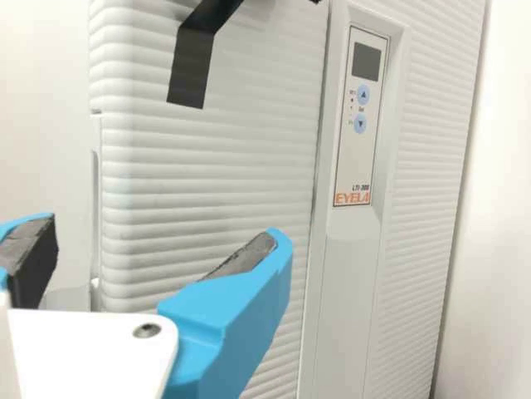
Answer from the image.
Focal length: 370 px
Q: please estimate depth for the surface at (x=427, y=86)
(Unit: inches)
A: Around 11.9in.
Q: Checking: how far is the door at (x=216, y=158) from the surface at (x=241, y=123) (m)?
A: It's about 0.025m.
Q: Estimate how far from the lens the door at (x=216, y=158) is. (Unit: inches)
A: Depth: 8.0in.
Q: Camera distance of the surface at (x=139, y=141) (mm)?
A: It's roughly 180mm from the lens.
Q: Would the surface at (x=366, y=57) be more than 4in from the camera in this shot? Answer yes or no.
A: yes
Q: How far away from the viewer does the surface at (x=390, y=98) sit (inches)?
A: Approximately 10.8in.
